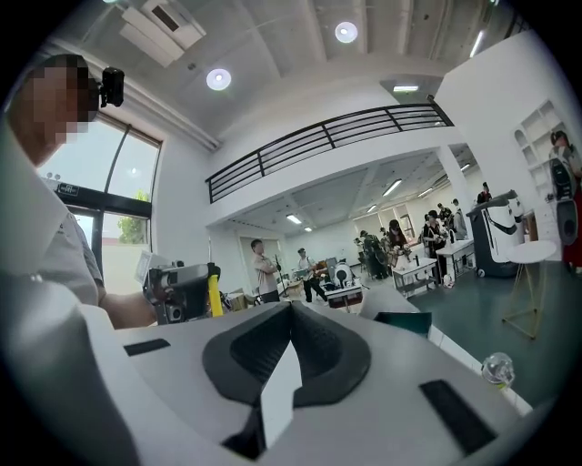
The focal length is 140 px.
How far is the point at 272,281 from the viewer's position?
203.8cm

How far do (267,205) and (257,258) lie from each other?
1.742 meters

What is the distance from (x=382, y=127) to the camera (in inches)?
79.99

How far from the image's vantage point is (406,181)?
11.765ft

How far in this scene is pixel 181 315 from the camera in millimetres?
187

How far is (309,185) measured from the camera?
2.359 m

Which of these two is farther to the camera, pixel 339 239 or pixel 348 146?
pixel 339 239

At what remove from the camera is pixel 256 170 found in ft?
9.049

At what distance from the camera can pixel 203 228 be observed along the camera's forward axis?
108.35 inches

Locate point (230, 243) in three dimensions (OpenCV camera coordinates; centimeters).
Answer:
(-168.0, 26.0, 351.1)

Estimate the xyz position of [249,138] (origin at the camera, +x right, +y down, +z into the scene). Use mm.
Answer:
(-1074, -2362, 2934)

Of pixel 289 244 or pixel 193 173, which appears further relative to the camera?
pixel 289 244

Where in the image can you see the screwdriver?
(215, 297)

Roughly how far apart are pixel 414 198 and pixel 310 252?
5.418 metres

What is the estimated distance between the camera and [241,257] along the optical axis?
3.760m

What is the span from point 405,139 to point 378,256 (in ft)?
9.884

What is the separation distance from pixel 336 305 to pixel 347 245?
339.9 cm

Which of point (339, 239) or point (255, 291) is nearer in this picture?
point (255, 291)
